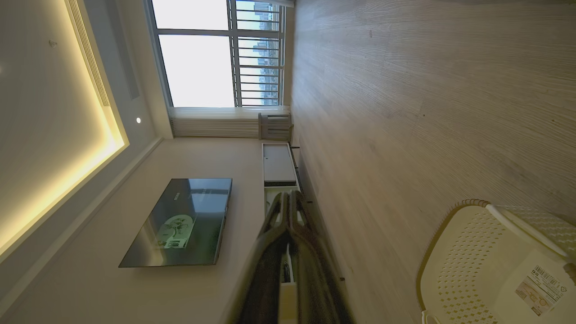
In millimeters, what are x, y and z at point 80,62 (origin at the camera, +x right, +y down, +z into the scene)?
(-2810, -1377, 2927)

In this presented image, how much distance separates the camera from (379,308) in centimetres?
101.2

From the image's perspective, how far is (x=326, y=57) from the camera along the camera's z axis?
1.773m

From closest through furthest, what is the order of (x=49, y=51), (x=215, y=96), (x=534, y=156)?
(x=534, y=156), (x=49, y=51), (x=215, y=96)

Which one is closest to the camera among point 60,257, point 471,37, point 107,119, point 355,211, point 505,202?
point 505,202

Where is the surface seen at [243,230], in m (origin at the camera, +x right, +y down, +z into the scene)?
(-0.436, 0.664, 2.205)

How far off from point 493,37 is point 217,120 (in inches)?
161.49

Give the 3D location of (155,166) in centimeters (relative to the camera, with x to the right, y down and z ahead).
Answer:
(-201.2, 5.3, 338.2)

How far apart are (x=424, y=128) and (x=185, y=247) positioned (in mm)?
2021

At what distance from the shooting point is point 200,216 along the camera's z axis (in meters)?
2.279

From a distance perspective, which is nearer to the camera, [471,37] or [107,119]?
[471,37]

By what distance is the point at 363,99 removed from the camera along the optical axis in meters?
1.111

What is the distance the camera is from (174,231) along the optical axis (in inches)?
83.72

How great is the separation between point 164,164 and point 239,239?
82.24 inches

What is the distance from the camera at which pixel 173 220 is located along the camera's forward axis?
2.247 m

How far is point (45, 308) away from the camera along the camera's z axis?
5.252ft

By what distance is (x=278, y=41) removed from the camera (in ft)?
13.053

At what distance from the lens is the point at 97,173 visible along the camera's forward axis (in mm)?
2949

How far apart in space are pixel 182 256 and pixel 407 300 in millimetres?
1722

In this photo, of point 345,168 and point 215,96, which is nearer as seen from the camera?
point 345,168

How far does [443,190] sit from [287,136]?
11.303 feet

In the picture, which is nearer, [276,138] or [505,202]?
[505,202]

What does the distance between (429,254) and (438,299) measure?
0.112m
